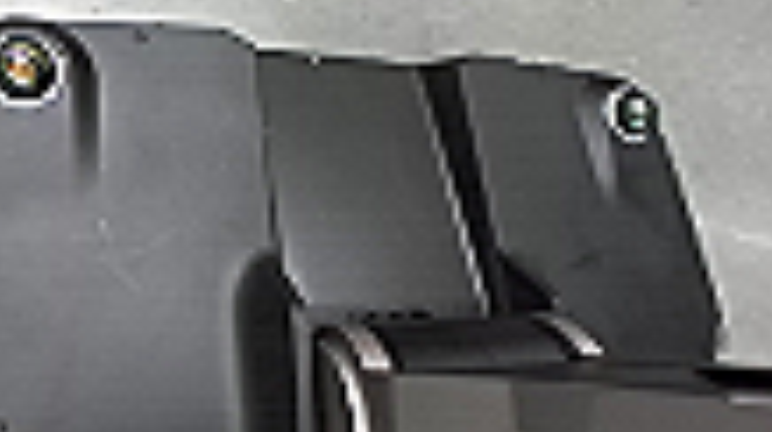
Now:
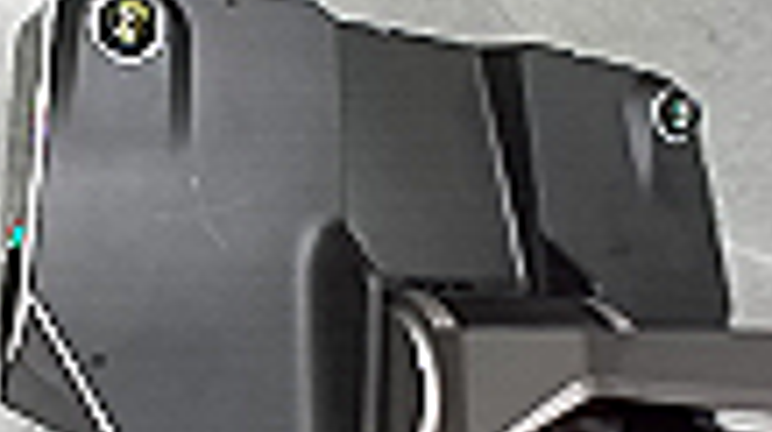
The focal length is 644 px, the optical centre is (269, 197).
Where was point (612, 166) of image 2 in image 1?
[568, 173]
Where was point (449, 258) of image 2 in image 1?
[398, 285]
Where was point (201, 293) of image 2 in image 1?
[115, 345]
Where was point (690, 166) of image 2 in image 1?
[656, 164]
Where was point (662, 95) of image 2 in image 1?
[616, 95]
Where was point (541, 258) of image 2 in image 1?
[499, 275]
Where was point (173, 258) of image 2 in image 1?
[83, 309]
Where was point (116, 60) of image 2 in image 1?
[14, 106]
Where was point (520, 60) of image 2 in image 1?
[458, 73]
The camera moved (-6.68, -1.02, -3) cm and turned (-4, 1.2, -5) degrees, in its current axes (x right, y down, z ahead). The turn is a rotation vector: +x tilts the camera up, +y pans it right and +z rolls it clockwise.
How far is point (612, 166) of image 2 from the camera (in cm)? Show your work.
Same point in image 1: (568, 173)
Lens distortion: small
Corrected for the turn = (568, 173) rotated by (4, -1.2, 5) degrees = (556, 154)
Shift in x = 556 - 612 = -56 px
Pixels from centre = 556 - 269 = 287 px
Depth = (focal length · move right - pixels from centre · move ahead) / shift = (644 · (-6.68) - 287 · (-3)) / (-56) = (-4301.92 - (-861)) / (-56) = -3440.92 / (-56) = 61.4 cm
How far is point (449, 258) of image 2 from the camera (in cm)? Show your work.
Same point in image 1: (398, 285)
Lens distortion: small
Corrected for the turn = (398, 285) rotated by (4, -1.2, 5) degrees = (377, 250)
Shift in x = 377 - 449 = -72 px
Pixels from centre = 377 - 269 = 108 px
Depth = (focal length · move right - pixels from centre · move ahead) / shift = (644 · (-6.68) - 108 · (-3)) / (-72) = (-4301.92 - (-324)) / (-72) = -3977.92 / (-72) = 55.2 cm
